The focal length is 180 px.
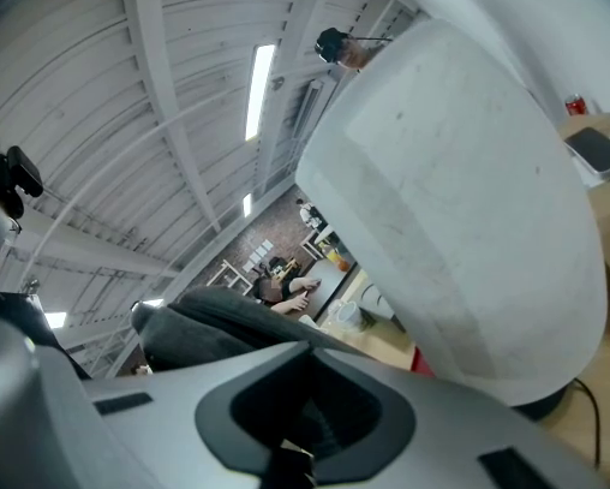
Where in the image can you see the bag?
(198, 318)

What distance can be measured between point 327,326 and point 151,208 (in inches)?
120.71

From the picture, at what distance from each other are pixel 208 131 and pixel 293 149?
2.75m

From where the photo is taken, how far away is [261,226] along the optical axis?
4863 millimetres

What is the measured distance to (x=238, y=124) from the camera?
2.53 metres

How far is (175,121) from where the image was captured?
1.43m

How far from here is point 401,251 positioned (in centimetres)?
7.6

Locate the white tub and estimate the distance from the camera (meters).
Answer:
(456, 208), 0.050 meters

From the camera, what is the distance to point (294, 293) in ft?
5.13

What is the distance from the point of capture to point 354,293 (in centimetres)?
61.6

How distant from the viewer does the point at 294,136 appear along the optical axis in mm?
3987

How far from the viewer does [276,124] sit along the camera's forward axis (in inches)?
111.39

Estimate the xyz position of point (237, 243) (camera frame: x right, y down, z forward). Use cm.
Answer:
(-181.5, -3.7, 466.9)

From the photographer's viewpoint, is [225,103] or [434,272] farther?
[225,103]

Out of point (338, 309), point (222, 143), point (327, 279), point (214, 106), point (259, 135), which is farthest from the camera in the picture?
point (259, 135)

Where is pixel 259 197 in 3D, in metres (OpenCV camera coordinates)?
(-1.263, -1.314, 4.908)

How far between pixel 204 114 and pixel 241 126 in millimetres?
822

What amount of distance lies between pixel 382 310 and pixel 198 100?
2695mm

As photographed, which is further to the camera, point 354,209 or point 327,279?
point 327,279
